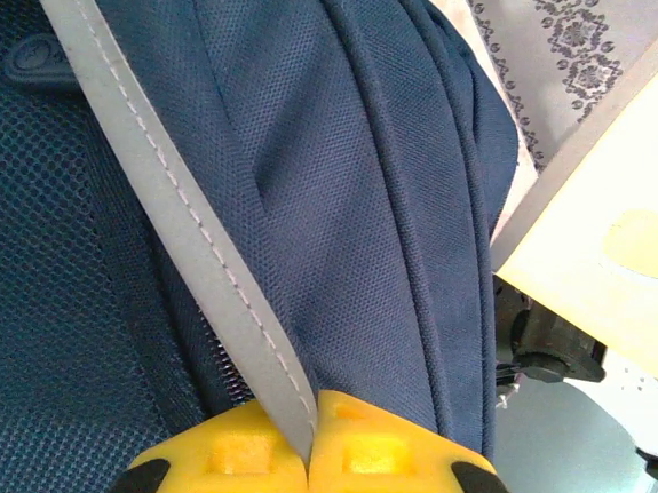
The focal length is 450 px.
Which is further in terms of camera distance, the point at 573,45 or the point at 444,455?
the point at 573,45

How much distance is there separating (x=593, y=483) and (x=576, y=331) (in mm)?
395

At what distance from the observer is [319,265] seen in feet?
0.318

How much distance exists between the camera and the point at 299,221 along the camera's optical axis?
0.309 ft

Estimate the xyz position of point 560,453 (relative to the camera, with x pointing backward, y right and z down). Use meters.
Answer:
(-0.643, 0.325, 0.292)

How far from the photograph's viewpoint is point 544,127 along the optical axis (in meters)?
0.687

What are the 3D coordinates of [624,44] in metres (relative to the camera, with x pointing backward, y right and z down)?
(-0.564, 0.361, -0.248)

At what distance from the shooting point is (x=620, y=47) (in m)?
0.568

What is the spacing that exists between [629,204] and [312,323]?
0.568 feet

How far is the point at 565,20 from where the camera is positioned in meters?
0.590

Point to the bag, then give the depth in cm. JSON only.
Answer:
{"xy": [348, 199], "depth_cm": 10.4}

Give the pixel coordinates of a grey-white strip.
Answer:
[166, 188]

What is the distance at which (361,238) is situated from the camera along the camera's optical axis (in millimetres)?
105

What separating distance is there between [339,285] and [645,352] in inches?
7.90

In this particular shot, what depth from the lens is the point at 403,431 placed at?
0.073 m

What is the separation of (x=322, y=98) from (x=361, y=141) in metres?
0.014

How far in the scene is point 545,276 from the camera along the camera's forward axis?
0.203 metres

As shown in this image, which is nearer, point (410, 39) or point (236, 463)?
point (236, 463)

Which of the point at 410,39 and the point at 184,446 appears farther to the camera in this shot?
the point at 410,39
